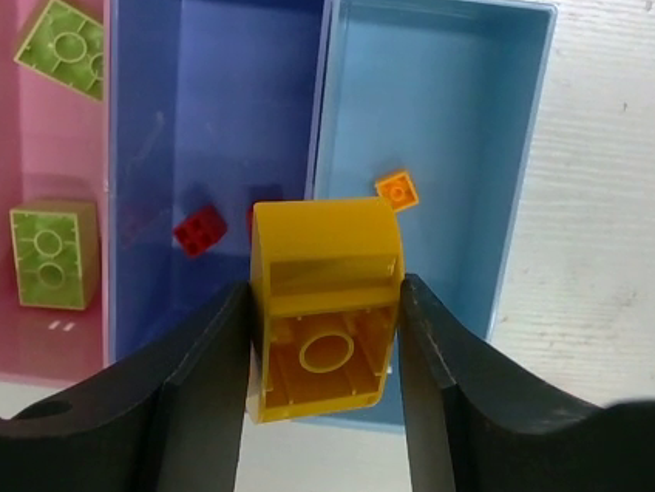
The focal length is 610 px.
**Tell me how far into the scene pixel <47, 449> sits, measured from the camera. Measure in centimetres.**
The depth at pixel <47, 449> is 4.8 cm.

**Tell me how far into the scene pixel <302, 164> sits, measured from the camera. Measure in centimetres.**
The depth at pixel <302, 164> is 28.6 cm.

**Tell me how far into the scene pixel <558, 109> sits, measured from the camera. Measure in centimetres.**
The depth at pixel <558, 109> is 27.3 cm.

**Tell me how far into the scene pixel <57, 424> sits, measured from the camera. Measure in centimetres.**
The depth at pixel <57, 424> is 6.7 cm.

**Tell me how far into the scene pixel <39, 229> sits, measured from the camera. Measure in centimetres.**
The depth at pixel <39, 229> is 28.2 cm.

**Tell me how far into the scene pixel <220, 96> sits, measured from the camera. Measure in centimetres.**
The depth at pixel <220, 96> is 27.8 cm.

**Estimate the camera's range to pixel <342, 92>. Measure in centimetres.**
The distance from the camera to pixel <342, 92> comes out to 27.3 cm.

